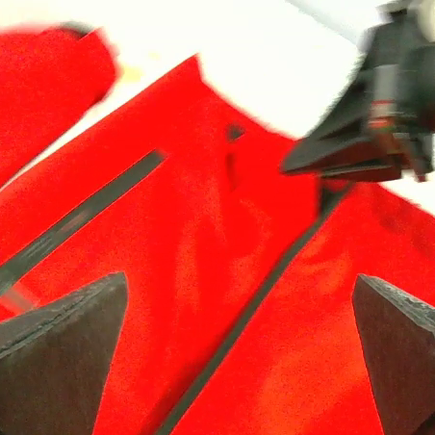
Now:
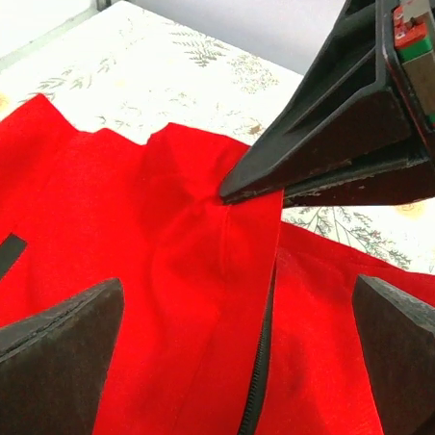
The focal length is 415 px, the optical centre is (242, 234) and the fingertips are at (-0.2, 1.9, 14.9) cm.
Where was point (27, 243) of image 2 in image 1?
[163, 158]
